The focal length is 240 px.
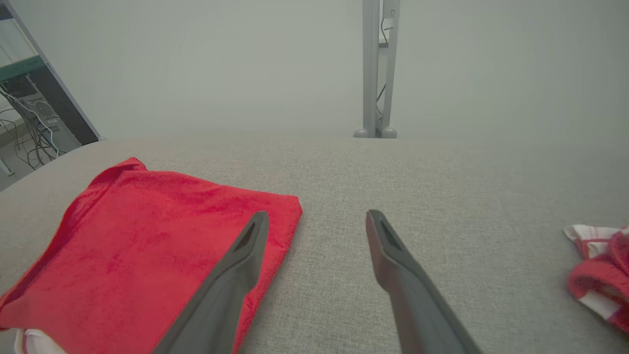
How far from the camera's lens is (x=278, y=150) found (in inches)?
14.80

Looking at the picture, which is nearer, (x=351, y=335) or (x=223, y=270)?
(x=223, y=270)

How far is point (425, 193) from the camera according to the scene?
0.846 ft

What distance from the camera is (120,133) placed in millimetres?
876

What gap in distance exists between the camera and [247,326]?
16.7 cm

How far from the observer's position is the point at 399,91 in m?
0.594

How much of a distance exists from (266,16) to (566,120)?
73.4cm

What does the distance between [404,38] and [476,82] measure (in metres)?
0.193

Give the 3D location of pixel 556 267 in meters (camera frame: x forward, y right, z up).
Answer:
(0.181, 0.191, -0.058)

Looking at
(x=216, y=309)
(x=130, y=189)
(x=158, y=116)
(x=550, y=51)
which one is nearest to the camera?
(x=216, y=309)

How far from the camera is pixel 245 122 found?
0.741 m

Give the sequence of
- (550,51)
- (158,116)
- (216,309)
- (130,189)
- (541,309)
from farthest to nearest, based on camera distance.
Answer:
(158,116), (550,51), (130,189), (541,309), (216,309)

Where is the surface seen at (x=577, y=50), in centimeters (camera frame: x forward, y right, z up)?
(44.8, 52.9, 28.5)

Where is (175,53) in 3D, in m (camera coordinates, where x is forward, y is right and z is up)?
(0.654, -0.377, 0.384)

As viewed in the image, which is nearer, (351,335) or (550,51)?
(351,335)

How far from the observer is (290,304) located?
18.3cm

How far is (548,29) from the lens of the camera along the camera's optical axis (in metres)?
0.443

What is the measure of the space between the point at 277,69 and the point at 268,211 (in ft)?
1.727

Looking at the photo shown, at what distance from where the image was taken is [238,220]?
0.220 m

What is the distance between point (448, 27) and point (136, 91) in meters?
0.877

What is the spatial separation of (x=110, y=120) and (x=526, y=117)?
126.7 centimetres

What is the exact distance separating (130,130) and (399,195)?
0.988 metres

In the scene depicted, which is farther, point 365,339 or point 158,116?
point 158,116
